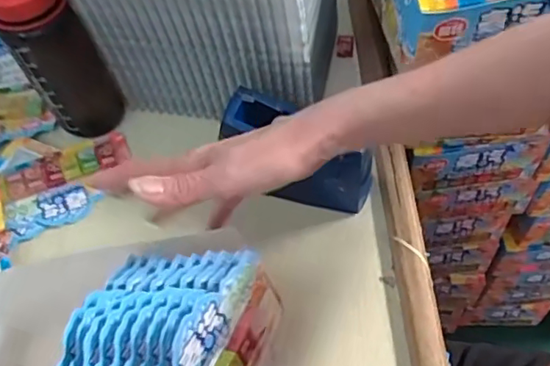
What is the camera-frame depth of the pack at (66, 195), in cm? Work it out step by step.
Opposite edges: (2, 213), (130, 154)
Real size across the view ≈ 13.5 cm
Apparent size = √((130 − 2)² + (213 − 154)²) = 141 px
Focal length ≈ 570 px
Distance from the camera = focal length × real size / apparent size = 570 × 13.5 / 141 = 54.6 cm
